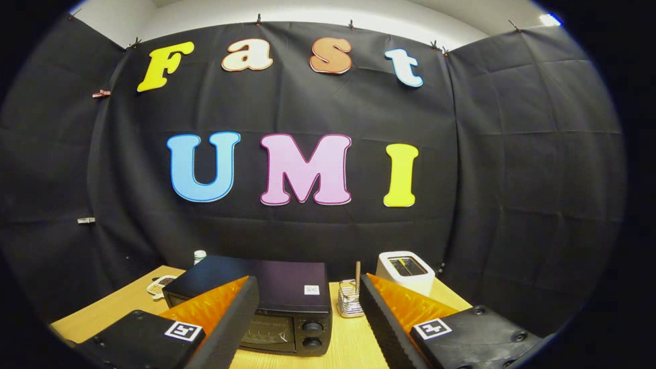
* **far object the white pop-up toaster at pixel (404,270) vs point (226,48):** Point (226,48)
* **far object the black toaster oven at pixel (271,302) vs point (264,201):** Point (264,201)
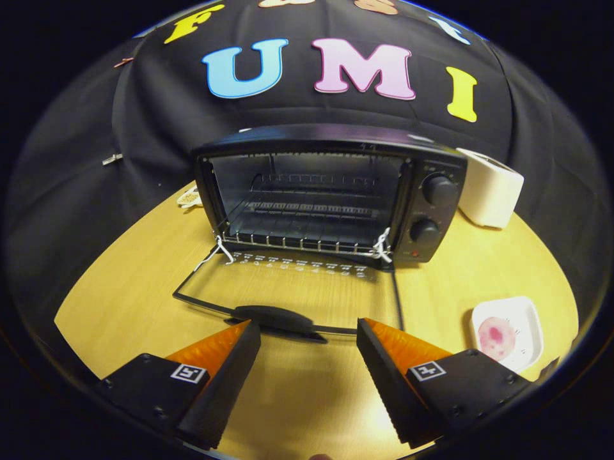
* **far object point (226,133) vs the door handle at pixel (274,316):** Point (226,133)
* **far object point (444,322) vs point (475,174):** Point (475,174)
